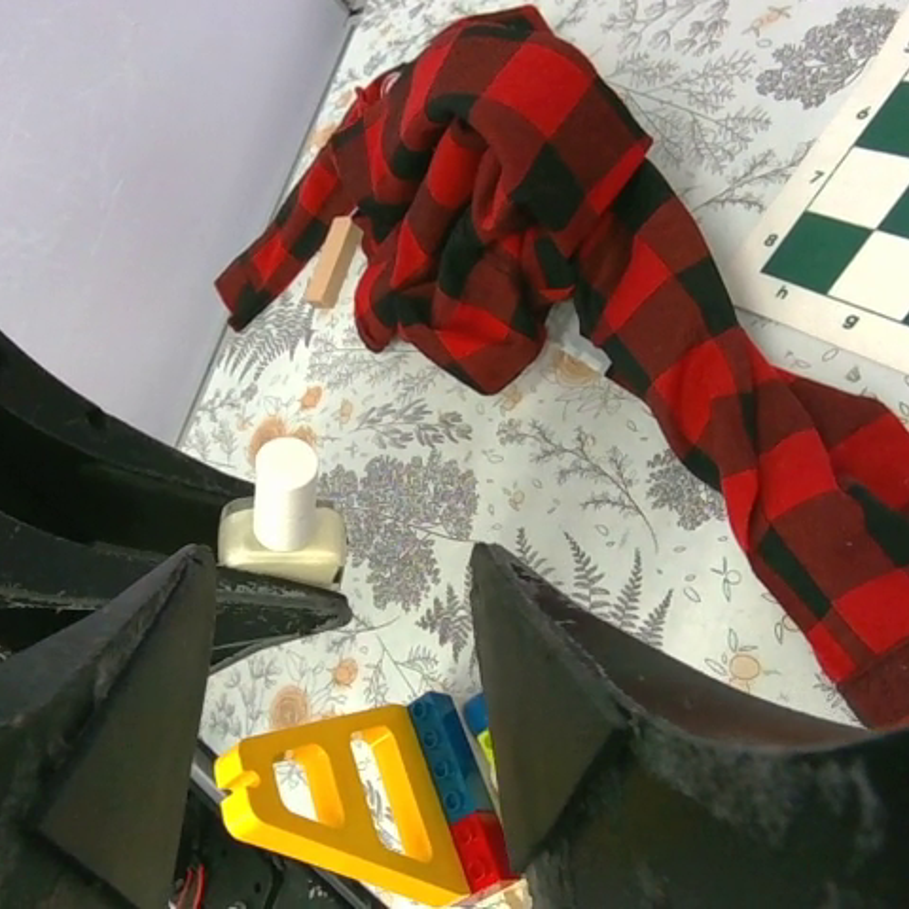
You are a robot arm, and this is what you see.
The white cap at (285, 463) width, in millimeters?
15 millimeters
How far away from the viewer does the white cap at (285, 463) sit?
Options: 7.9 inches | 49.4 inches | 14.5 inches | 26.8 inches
7.9 inches
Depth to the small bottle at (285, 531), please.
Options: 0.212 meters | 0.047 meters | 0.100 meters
0.212 meters
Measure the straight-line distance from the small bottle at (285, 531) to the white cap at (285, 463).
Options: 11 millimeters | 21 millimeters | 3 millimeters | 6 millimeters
21 millimeters
